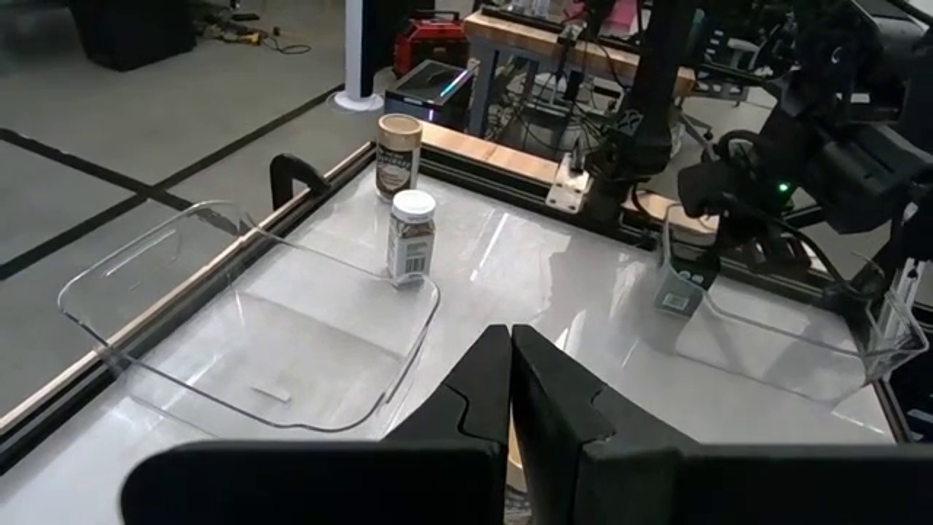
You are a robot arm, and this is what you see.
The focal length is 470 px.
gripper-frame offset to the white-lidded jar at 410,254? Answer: Left: 7.7 cm / down: 11.1 cm / forward: 40.2 cm
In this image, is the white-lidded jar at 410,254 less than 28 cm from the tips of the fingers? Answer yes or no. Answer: No
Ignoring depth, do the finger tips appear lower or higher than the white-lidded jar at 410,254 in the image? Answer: Lower
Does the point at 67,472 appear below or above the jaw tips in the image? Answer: Below
